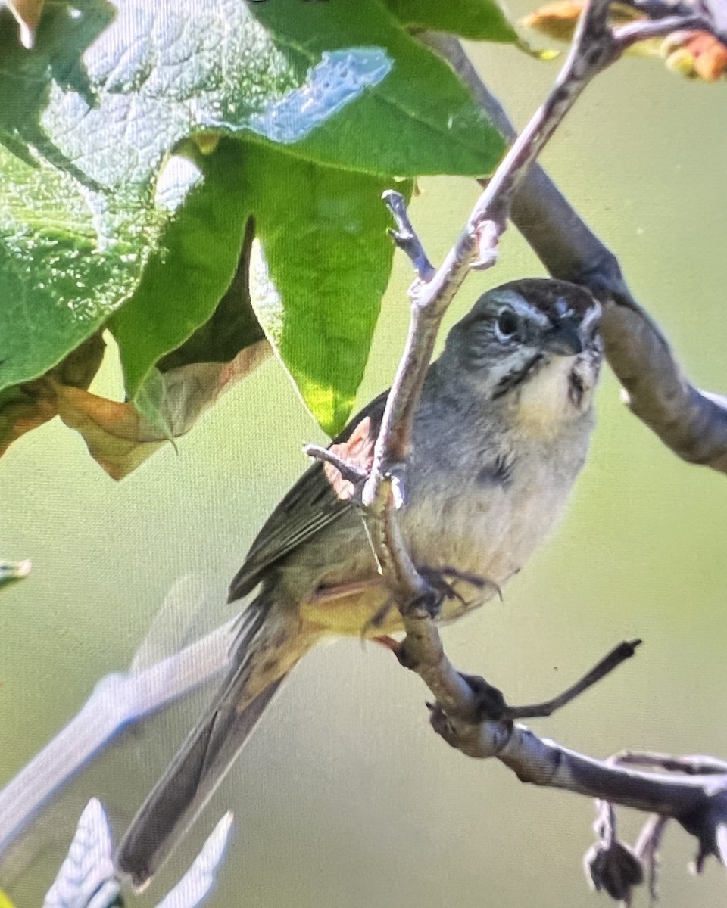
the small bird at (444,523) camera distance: 23.0 cm
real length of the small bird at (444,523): 13.5 cm
